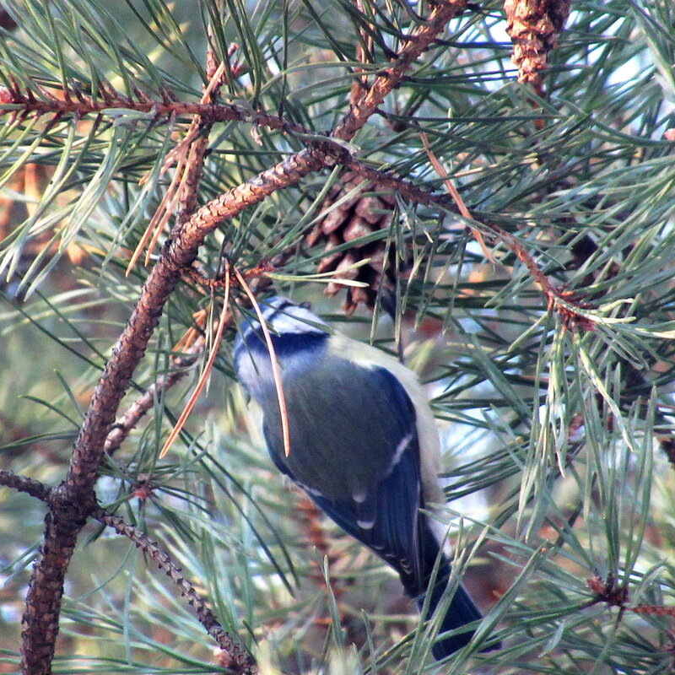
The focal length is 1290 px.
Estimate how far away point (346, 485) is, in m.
0.391
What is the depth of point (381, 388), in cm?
40.3
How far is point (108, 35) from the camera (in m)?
0.251
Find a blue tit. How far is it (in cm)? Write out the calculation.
Pixel: (357, 445)
Opposite edges: (267, 299), (470, 637)
Span in pixels = sqrt((470 - 267)**2 + (637 - 299)**2) = 394 px
Actual span ~ 12.1 cm
Distance from the camera = focal length * actual span / span in pixels = 1290 * 12.1 / 394 = 39.6 cm
